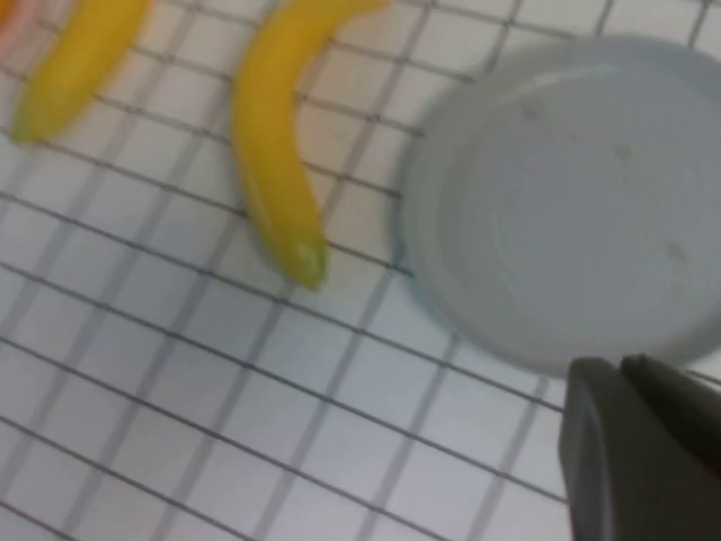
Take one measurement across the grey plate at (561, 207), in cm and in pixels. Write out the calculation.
Actual span ~ 17.8 cm
Opposite edges: (561, 45), (561, 375)
Apparent span = 375 - 45 = 330 px
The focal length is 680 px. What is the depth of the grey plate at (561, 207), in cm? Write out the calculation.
Depth = focal length * actual span / apparent span = 680 * 17.8 / 330 = 36.7 cm
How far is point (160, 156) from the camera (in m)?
0.417
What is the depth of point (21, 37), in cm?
46.6
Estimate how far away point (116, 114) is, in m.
0.431
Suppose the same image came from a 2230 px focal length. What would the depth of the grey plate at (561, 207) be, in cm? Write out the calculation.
Depth = focal length * actual span / apparent span = 2230 * 17.8 / 330 = 120.3 cm
